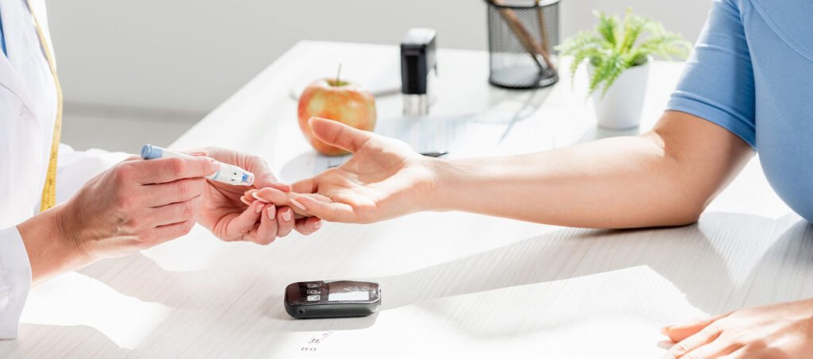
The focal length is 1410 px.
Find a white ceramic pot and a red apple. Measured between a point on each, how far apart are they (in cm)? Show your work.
White ceramic pot: at (622, 98), depth ≈ 149.5 cm
Red apple: at (336, 109), depth ≈ 148.3 cm
Difference in the image plane ≈ 30.3 cm
Depth difference = 149.5 - 148.3 = 1.2 cm
Distance = √(difference in the image plane² + depth difference²) = √(30.3² + 1.2²) = 30.3 cm
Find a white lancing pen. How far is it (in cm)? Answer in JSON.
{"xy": [217, 175], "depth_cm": 117.4}
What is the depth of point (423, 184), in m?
1.272
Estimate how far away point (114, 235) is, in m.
1.144
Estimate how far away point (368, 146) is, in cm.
131.0
